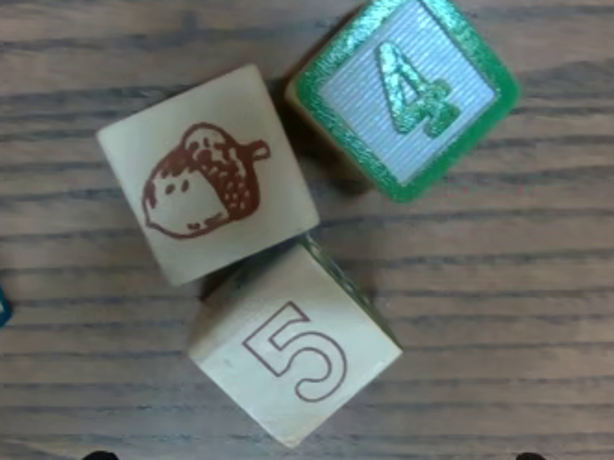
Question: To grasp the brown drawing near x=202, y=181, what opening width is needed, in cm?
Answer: That'd be about 1.9 cm.

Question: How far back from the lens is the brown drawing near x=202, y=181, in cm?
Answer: Roughly 10.4 cm from the viewpoint.

